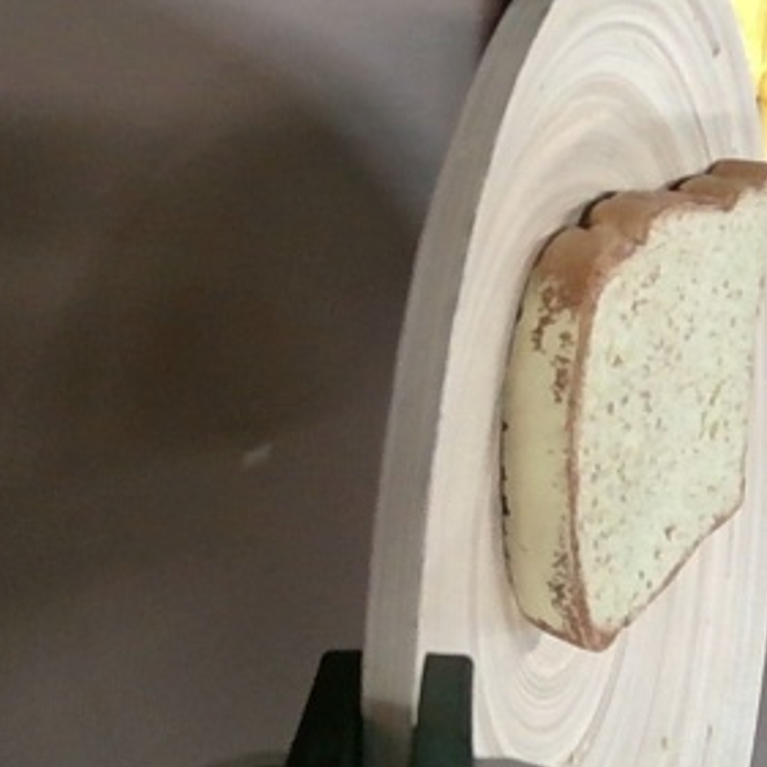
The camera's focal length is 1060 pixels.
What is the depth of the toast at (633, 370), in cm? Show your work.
Actual size ≈ 9.5 cm
Opposite edges: (591, 651), (661, 189)
Apparent size = √((661 − 591)² + (651 − 189)²) = 467 px
Distance from the camera = focal length × actual size ÷ apparent size = 1060 × 9.5 ÷ 467 = 21.6 cm
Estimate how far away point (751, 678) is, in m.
0.326
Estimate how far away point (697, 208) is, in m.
0.228
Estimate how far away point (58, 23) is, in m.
0.266
